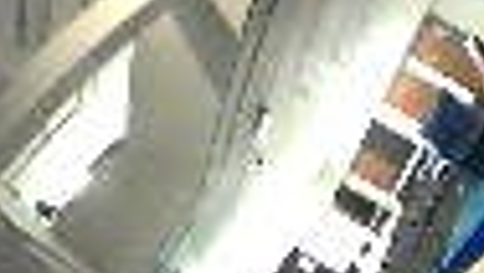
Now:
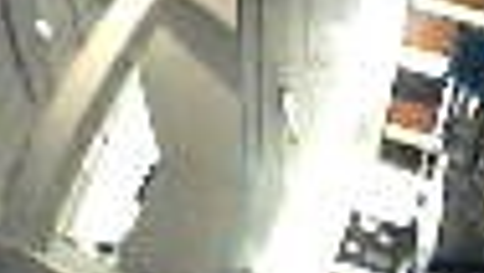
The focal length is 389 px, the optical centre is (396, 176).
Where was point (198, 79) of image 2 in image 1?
[187, 73]
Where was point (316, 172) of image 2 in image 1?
[271, 198]
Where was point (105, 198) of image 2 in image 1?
[61, 159]
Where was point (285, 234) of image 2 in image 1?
[224, 250]
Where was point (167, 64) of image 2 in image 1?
[163, 49]
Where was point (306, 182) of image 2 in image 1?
[258, 206]
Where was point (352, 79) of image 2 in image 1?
[329, 120]
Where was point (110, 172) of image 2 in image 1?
[75, 135]
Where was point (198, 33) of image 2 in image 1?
[202, 30]
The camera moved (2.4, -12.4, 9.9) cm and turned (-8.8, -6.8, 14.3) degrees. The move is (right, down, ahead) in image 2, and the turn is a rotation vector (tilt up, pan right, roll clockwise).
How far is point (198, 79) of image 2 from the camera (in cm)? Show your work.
In image 1: (187, 73)
Lens distortion: too large to triangulate
Depth: about 364.2 cm
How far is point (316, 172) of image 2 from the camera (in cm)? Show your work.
In image 1: (271, 198)
Lens distortion: small
With the camera's turn undone = (271, 198) rotated by (8.8, 6.8, -14.3) degrees = (322, 163)
Parallax in y = 163 - 172 = -9 px, too small to triangulate
Depth: about 562.8 cm
